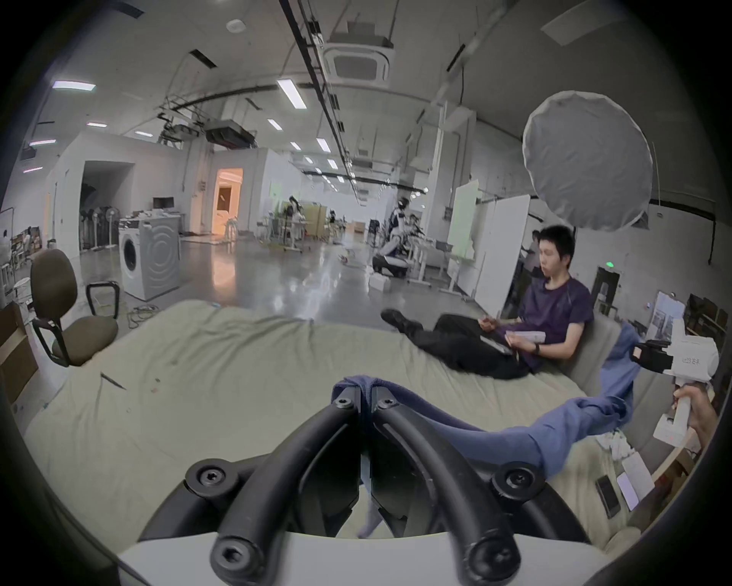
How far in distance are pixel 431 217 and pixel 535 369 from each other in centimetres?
531.2

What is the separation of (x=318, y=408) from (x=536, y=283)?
3.983 ft

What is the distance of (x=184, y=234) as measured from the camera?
5.081m

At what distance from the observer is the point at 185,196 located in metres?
4.776

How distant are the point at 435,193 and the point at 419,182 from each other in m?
1.662

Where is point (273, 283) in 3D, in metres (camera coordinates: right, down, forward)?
(-1.316, -0.145, 2.904)

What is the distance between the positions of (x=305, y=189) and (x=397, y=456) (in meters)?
7.597

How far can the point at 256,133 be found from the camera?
531.8 cm

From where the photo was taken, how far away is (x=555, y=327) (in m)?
0.742

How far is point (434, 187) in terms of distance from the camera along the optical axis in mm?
5326

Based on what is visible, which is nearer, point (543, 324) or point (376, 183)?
point (543, 324)

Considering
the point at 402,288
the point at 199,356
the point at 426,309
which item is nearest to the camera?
the point at 199,356

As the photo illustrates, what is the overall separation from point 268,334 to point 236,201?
22.779 feet

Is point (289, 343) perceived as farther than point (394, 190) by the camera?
No

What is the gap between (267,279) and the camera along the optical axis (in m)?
3.032

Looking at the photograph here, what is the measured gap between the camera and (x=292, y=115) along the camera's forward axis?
193.92 inches

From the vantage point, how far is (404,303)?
9.497 ft

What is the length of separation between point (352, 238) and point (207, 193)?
5167mm

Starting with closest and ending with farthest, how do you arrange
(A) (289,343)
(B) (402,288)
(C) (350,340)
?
1. (A) (289,343)
2. (C) (350,340)
3. (B) (402,288)

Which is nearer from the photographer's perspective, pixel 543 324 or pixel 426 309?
pixel 543 324

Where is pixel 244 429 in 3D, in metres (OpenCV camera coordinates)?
(-0.277, 0.311, 0.383)

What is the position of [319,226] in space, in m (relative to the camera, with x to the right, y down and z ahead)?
(-1.481, -2.125, 6.535)

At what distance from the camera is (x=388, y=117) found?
17.159ft
